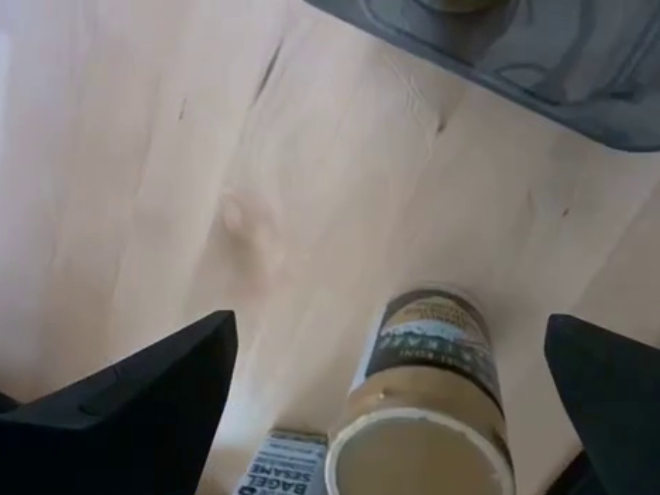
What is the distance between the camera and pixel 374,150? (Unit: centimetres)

It's about 22.1 centimetres away.

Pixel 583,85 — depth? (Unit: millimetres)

Somewhere near 191 millimetres.

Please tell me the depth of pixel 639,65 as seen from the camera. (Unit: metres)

0.184 metres, roughly.

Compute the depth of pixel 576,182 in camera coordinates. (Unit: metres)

Close to 0.203 metres.

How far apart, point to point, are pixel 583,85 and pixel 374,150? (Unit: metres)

Straight line: 0.093 metres.

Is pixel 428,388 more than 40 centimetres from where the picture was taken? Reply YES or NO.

NO

